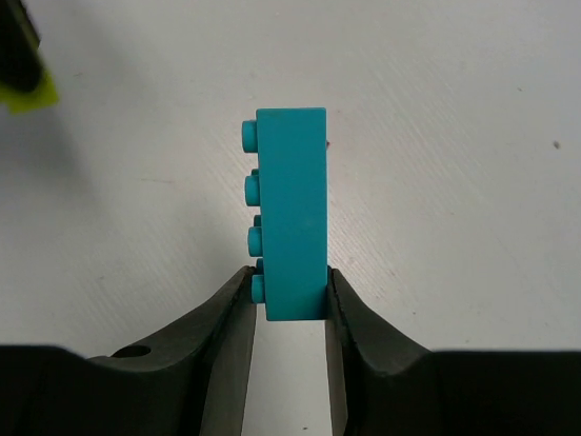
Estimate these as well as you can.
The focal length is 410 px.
Say the depth of the spot at pixel (169, 291).
A: 11.2in
B: 4.8in
C: 7.3in
Answer: A
Looking at this photo, what's the depth of the spot at pixel (268, 40)?
A: 52.4in
B: 25.7in
C: 12.6in
Answer: C
does the spot at pixel (282, 6) sit further than 5in away from the lens
A: No
B: Yes
Answer: B
